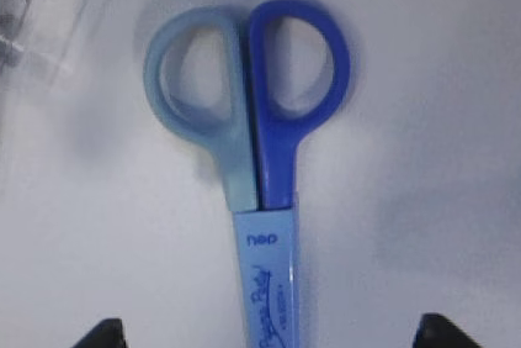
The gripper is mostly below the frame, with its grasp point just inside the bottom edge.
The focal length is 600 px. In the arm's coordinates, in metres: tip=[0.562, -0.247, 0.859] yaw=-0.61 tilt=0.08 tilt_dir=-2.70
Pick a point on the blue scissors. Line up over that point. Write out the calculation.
Blue scissors: at (258, 200)
Where the gripper would land: (270, 203)
Gap right in the picture ≈ -0.004 m
Gap up in the picture ≈ 0.001 m
Picture right, in the arm's axes = (cos(yaw), sin(yaw)) = (cos(-0.61), sin(-0.61)) = (0.820, -0.573)
Picture up, in the arm's axes = (-sin(yaw), cos(yaw)) = (0.573, 0.820)
Move = gap right × picture right + gap up × picture up = -0.004 × (0.820, -0.573) + 0.001 × (0.573, 0.820) = (-0.003, 0.003) m
New position = tip + move = (0.562, -0.247) + (-0.003, 0.003) = (0.559, -0.244) m
Distance to move = √((-0.003)² + 0.003²) = 0.004 m
Lined up before the move (within 0.02 m)? 0.004 < 0.02, so yes
